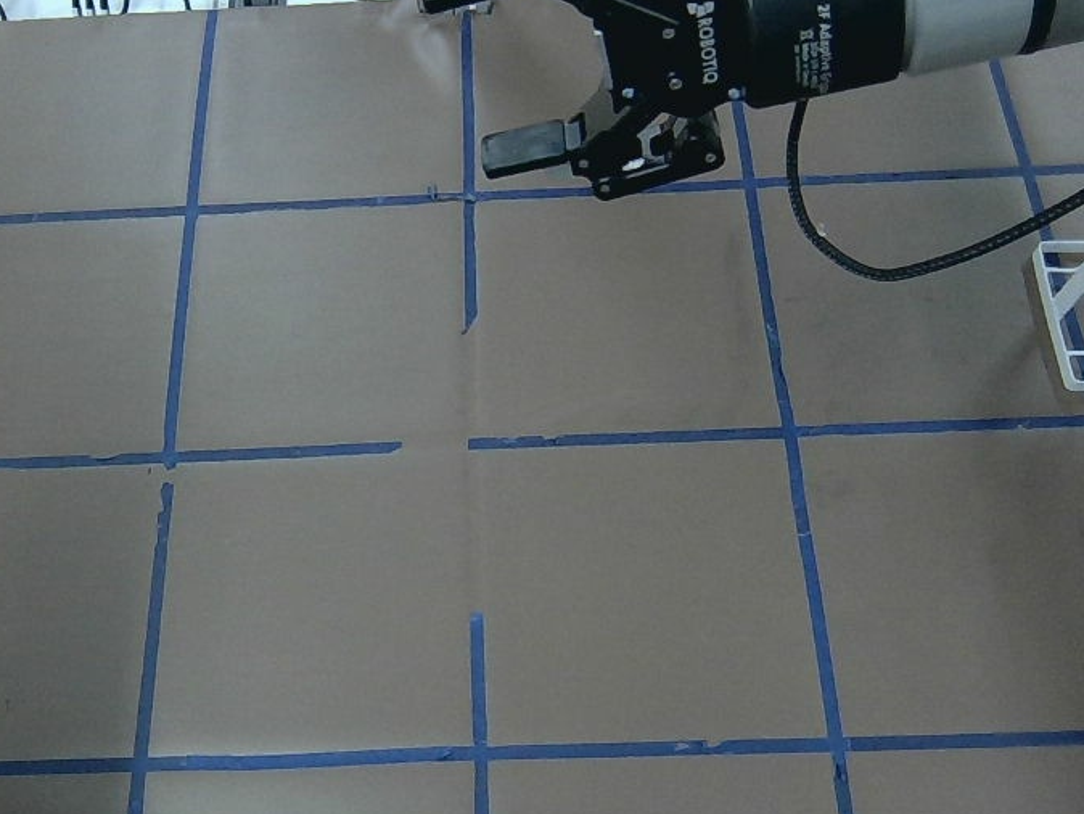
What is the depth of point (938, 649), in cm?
79.9
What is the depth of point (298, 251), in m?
0.969
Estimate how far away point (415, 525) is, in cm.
85.9
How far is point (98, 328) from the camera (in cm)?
94.8
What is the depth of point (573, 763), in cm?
77.8
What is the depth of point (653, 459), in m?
0.871
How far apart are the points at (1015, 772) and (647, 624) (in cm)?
26.4
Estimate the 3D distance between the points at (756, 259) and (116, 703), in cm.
62.0
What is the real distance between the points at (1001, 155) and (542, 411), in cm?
46.7
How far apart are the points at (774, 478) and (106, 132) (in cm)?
67.2
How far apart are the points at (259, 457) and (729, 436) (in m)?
0.369
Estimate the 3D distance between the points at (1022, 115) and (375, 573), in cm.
69.5
